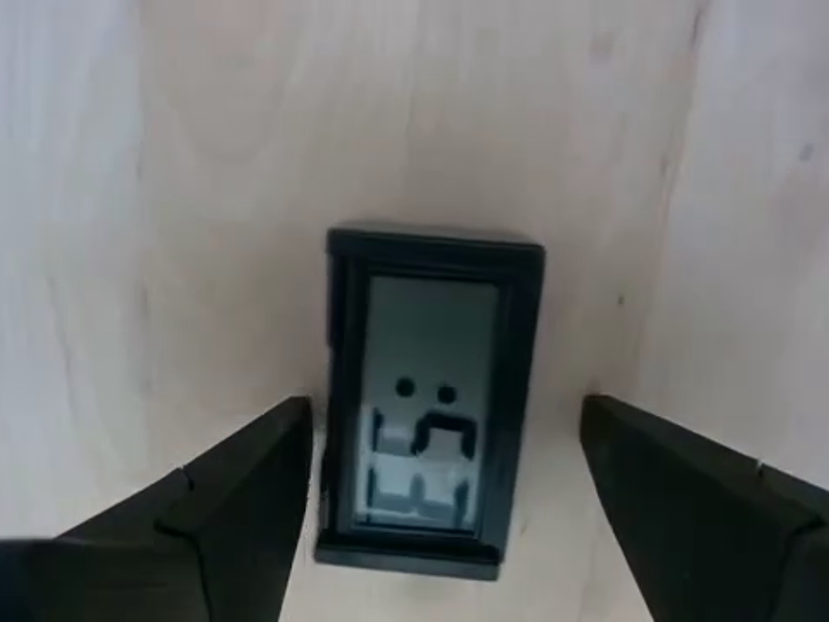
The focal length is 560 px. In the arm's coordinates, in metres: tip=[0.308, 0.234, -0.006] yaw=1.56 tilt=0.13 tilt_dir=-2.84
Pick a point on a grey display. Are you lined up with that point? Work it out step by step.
Grey display: pixel (430, 401)
Spot straight below the gripper: (444, 414)
Offset right in the picture ≈ -0.003 m
Offset up in the picture ≈ 0.006 m
Picture right, in the arm's axes = (cos(yaw), sin(yaw)) = (cos(1.56), sin(1.56)) = (0.011, 1.000)
Picture up, in the arm's axes = (-sin(yaw), cos(yaw)) = (-1.000, 0.011)
Move = offset right · picture right + offset up · picture up = -0.003 · (0.011, 1.000) + 0.006 · (-1.000, 0.011) = (-0.006, -0.003) m
Goal = tip + move = (0.308, 0.234) + (-0.006, -0.003) = (0.302, 0.231) m
Distance to move = √((-0.006)² + (-0.003)²) = 0.007 m
Lined up (within 0.02 m)? 0.007 < 0.02, so yes
